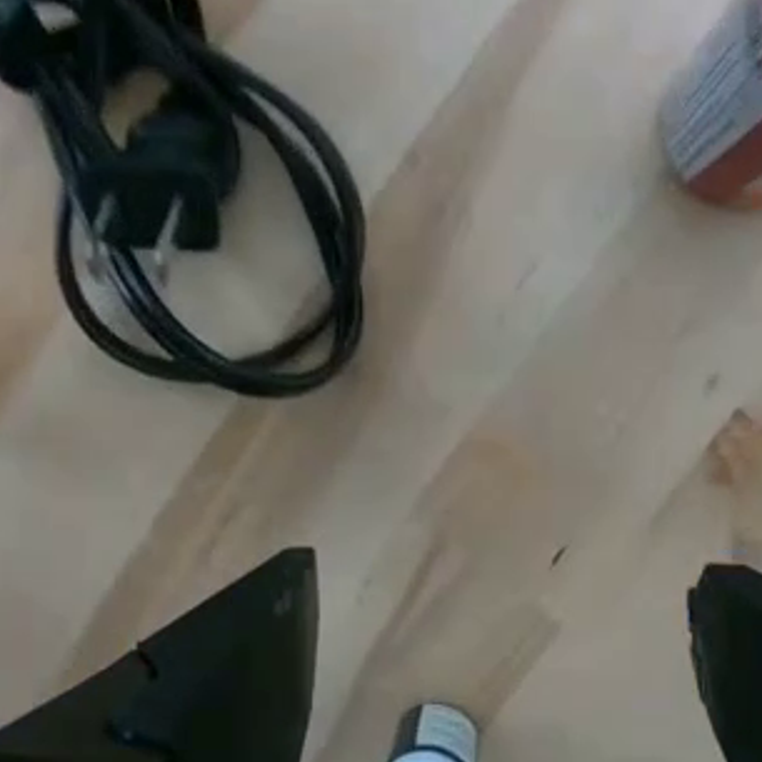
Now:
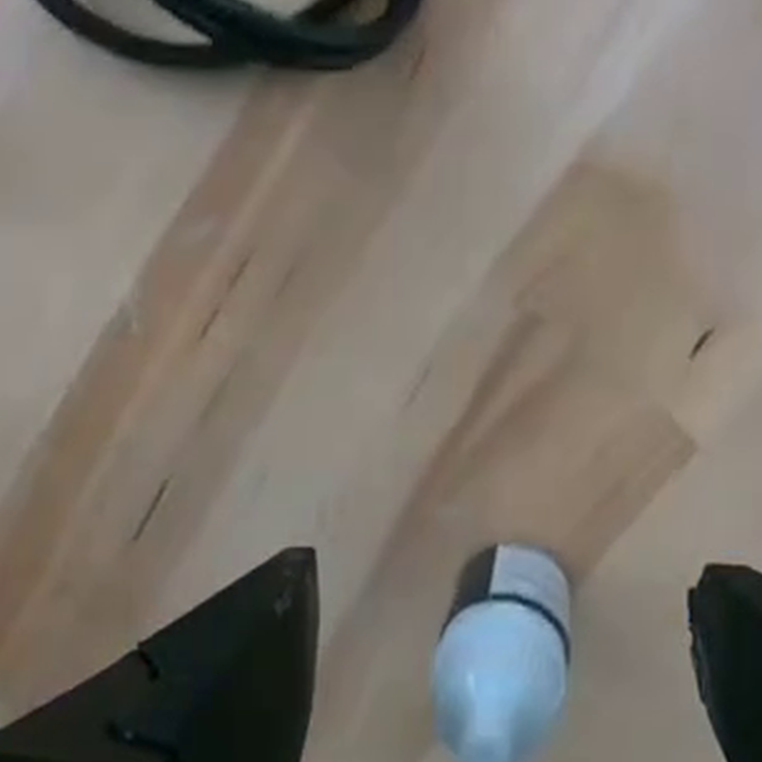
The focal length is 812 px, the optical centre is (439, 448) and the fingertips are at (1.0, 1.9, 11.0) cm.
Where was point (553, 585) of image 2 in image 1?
[462, 735]
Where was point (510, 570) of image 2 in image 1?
[431, 725]
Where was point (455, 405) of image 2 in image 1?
[390, 605]
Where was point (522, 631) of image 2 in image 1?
out of view
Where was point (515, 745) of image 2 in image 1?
out of view
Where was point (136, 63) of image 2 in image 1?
[152, 377]
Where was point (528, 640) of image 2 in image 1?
out of view
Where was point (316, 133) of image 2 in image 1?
[286, 420]
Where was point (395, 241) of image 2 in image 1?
[343, 492]
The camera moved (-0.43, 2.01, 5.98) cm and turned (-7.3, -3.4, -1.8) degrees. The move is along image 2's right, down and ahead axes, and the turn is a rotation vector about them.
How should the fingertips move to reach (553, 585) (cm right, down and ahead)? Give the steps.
In image 1: (462, 735)
Lens distortion: small
Without the rotation = (462, 735) rotated by (7.3, 3.4, 1.8) degrees = (502, 625)
Disparity in x = 502 - 553 = -51 px
Pixels from centre = 502 - 439 = 63 px
Depth = (focal length * move right - pixels from centre * move ahead) / disparity = (812 * (-0.43) - 63 * 5.98) / (-51) = (-349.16 - 376.74) / (-51) = -725.9 / (-51) = 14.2 cm
Right of the camera = (x - centre x) * depth / focal length = (553 - 439) * 14.2 / 812 = 2.0 cm
Down from the camera = (y - centre y) * depth / focal length = (585 - 448) * 14.2 / 812 = 2.4 cm
Offset = (right, down, depth) - fingertips = (2.0, 2.4, 14.2) - (1.0, 1.9, 11.0) = (1.0, 0.5, 3.2) cm
Would closing now pinch that exact spot? no
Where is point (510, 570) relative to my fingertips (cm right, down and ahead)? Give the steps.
In image 1: (431, 725)
Lens distortion: small
Without the rotation = (431, 725) rotated by (7.3, 3.4, 1.8) degrees = (472, 614)
Disparity in y = 614 - 570 = 44 px
Pixels from centre = 614 - 448 = 166 px
Depth = (focal length * move down - pixels from centre * move ahead) / disparity = (812 * 2.01 - 166 * 5.98) / 44 = (1632.12 - 992.68) / 44 = 639.44 / 44 = 14.5 cm
Right of the camera = (x - centre x) * depth / focal length = (510 - 439) * 14.5 / 812 = 1.3 cm
Down from the camera = (y - centre y) * depth / focal length = (570 - 448) * 14.5 / 812 = 2.2 cm
Offset = (right, down, depth) - fingertips = (1.3, 2.2, 14.5) - (1.0, 1.9, 11.0) = (0.3, 0.3, 3.5) cm
Would closing now pinch that exact spot? no
